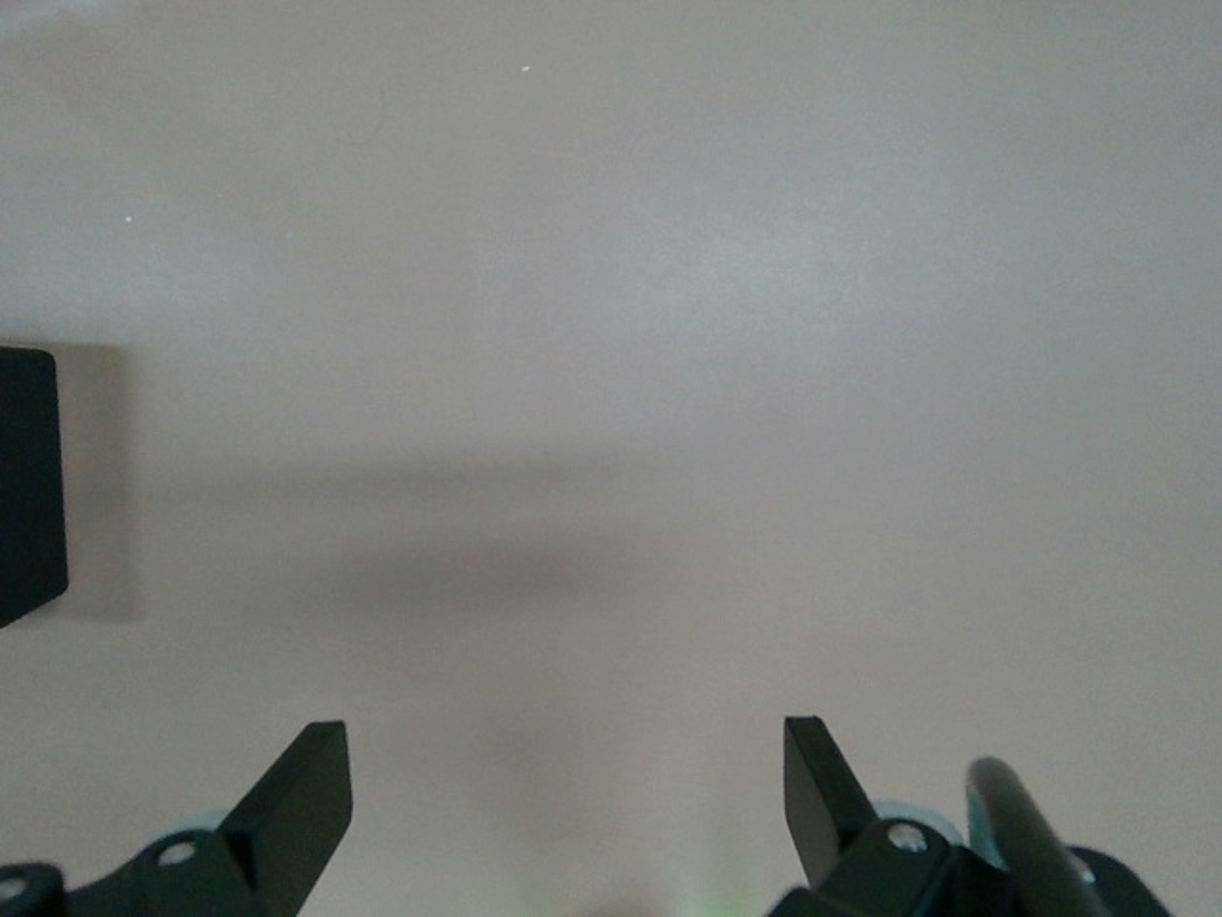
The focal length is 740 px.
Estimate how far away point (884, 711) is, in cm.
66.7
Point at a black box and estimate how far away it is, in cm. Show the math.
Location: (31, 472)
Opposite edges: (34, 350), (34, 608)
Span in the image = 608 − 350 = 258 px
True span ≈ 22.1 cm
Distance from the camera = focal length × true span ÷ span in the image = 740 × 22.1 ÷ 258 = 63.4 cm
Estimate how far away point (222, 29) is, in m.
0.605
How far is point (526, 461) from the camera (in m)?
0.647
